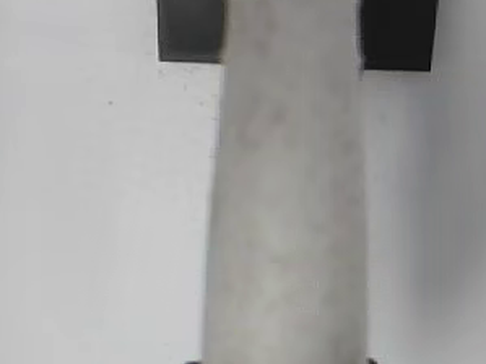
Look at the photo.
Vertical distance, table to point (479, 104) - 0 millimeters
